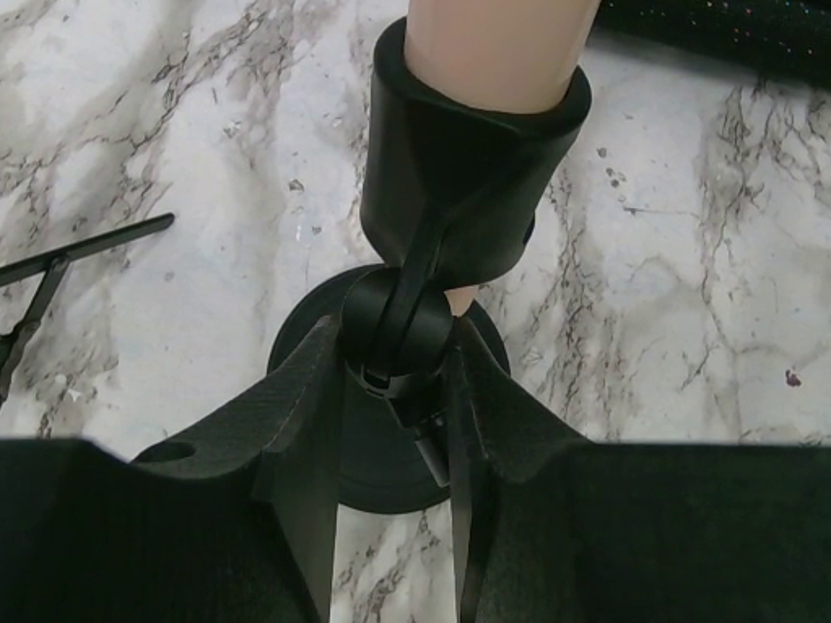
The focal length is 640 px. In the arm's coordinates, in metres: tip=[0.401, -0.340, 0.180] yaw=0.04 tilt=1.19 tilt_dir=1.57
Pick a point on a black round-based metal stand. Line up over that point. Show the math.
Black round-based metal stand: at (382, 472)
Where the gripper would land: (397, 332)
Offset right in the image ≈ 0.004 m
Offset up in the image ≈ -0.033 m
Image right, in the arm's axes = (cos(yaw), sin(yaw)) = (cos(0.04), sin(0.04)) = (0.999, 0.040)
Image up, in the arm's axes = (-sin(yaw), cos(yaw)) = (-0.040, 0.999)
Move = offset right · image right + offset up · image up = 0.004 · (0.999, 0.040) + (-0.033) · (-0.040, 0.999) = (0.005, -0.033) m
Target = tip + move = (0.401, -0.340) + (0.005, -0.033) = (0.406, -0.373) m
Distance to move = √(0.005² + (-0.033)²) = 0.033 m
Lined up before the move (within 0.02 m)? 0.033 ≥ 0.02, so no
